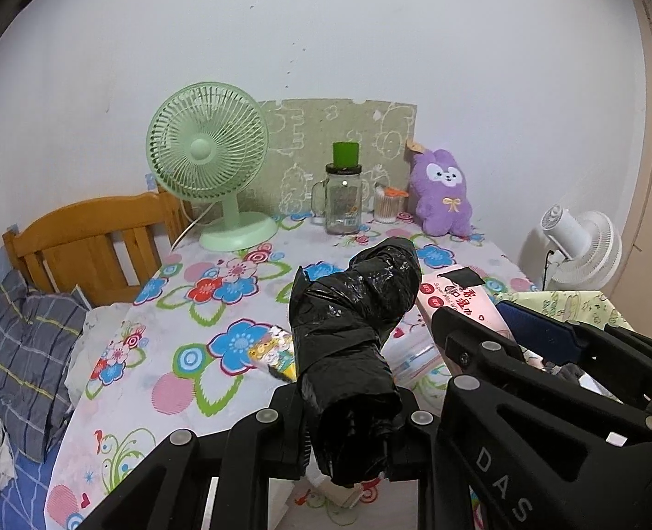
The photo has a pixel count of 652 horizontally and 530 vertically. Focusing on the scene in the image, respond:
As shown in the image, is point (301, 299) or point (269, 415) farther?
point (301, 299)

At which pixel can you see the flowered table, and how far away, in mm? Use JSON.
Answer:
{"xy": [190, 317], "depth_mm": 367}

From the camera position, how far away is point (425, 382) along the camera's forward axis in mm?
271

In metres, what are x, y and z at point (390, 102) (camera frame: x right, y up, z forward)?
(0.145, 0.384, 0.578)

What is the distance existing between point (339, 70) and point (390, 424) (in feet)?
2.215

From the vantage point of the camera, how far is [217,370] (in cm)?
29.0

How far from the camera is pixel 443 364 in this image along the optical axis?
0.953ft

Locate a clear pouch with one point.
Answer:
(412, 358)

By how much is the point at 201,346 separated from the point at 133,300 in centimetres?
63.8

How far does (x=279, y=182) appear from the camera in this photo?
2.185 ft

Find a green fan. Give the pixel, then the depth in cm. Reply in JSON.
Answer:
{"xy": [208, 165], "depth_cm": 41.4}

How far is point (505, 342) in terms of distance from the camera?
83mm

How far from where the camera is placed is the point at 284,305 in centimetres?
39.0

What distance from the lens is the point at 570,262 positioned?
0.602 metres

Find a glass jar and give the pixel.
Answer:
[342,201]

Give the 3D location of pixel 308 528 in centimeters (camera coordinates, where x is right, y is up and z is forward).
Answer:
(-1.7, -20.0, 14.7)

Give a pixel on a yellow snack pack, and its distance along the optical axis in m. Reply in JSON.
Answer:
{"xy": [273, 352], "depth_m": 0.283}

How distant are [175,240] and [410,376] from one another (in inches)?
25.32

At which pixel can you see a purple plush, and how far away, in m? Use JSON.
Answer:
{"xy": [444, 197], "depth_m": 0.565}

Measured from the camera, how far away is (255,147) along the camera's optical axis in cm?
43.3

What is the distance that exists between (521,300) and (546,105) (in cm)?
74.8

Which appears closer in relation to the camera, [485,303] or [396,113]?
[485,303]
